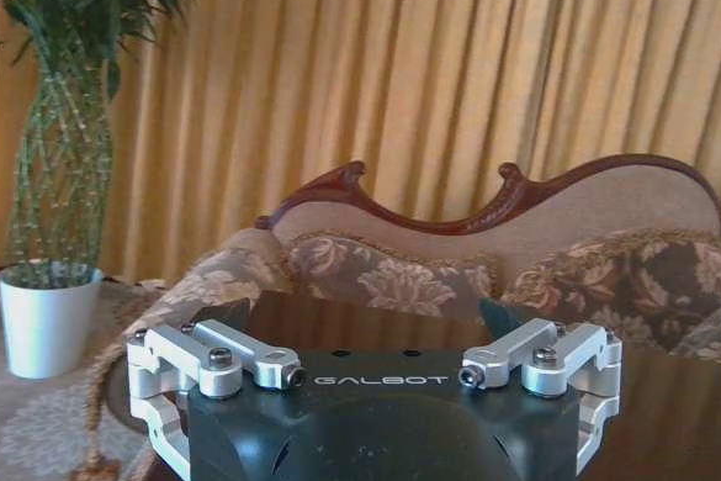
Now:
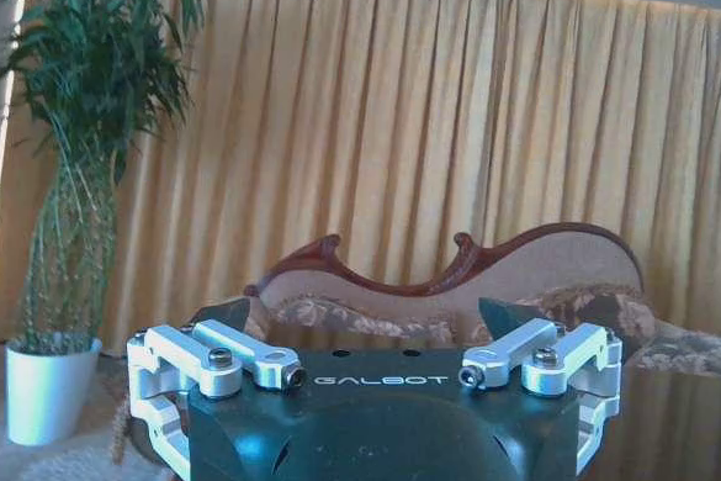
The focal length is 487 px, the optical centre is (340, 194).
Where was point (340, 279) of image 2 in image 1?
[364, 213]
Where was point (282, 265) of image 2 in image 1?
[299, 196]
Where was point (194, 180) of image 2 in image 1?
[203, 96]
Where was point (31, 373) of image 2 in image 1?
[26, 307]
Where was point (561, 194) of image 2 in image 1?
[626, 119]
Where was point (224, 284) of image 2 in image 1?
[238, 211]
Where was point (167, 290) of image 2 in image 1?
[177, 216]
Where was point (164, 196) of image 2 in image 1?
[171, 114]
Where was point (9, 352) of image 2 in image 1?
[2, 285]
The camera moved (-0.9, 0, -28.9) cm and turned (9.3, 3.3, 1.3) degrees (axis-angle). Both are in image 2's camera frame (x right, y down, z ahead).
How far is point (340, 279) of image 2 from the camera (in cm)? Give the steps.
Match in image 1: (364, 213)
Lens distortion: small
Corrected for the turn = (364, 213) rotated by (-9.3, -3.3, -1.3) degrees = (337, 293)
Disparity in y = 293 - 279 = 14 px
Pixels from centre = 293 - 194 = 99 px
Depth = (focal length · move down - pixels from centre · move ahead) / disparity = (487 · 0 - 99 · (-28.9)) / 14 = (0 - (-2861.1)) / 14 = 2861.1 / 14 = 204.4 cm
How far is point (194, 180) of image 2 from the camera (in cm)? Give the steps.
Match in image 1: (203, 96)
Lens distortion: small
Corrected for the turn = (203, 96) rotated by (-9.3, -3.3, -1.3) degrees = (174, 179)
Disparity in x = 174 - 194 = -20 px
Pixels from centre = 174 - 340 = -166 px
Depth = (focal length · move right - pixels from centre · move ahead) / disparity = (487 · (-0.9) - (-166) · (-28.9)) / (-20) = (-438.3 - 4797.4) / (-20) = -5235.7 / (-20) = 261.8 cm
